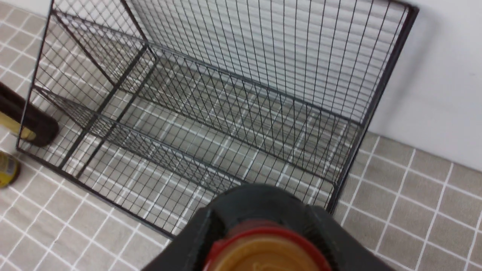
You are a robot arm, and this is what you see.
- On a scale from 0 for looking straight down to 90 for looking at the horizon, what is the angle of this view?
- 29°
